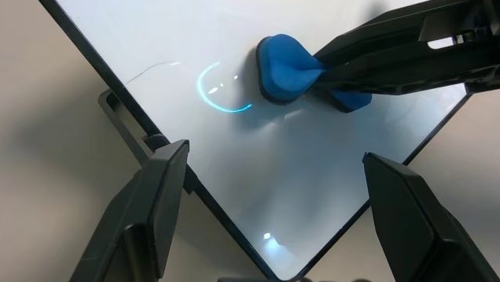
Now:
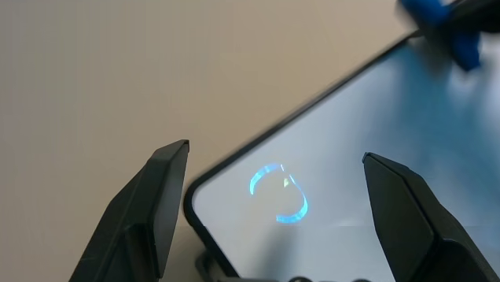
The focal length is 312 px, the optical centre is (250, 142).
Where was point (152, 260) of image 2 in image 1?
on the gripper
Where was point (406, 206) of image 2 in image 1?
on the gripper
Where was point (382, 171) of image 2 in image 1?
on the gripper
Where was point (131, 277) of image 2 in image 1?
on the gripper
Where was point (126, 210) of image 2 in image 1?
on the gripper
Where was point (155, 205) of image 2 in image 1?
on the gripper
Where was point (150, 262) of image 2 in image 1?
on the gripper
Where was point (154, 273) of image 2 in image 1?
on the gripper
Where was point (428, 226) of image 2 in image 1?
on the gripper
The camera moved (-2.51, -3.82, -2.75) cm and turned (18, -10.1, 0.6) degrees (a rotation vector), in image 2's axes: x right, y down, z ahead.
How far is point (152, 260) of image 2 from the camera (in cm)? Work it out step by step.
In image 1: it moves with the camera, so can't triangulate
Estimated depth ≈ 8.5 cm
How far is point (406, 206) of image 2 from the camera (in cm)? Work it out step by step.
In image 1: it moves with the camera, so can't triangulate
Estimated depth ≈ 9.3 cm
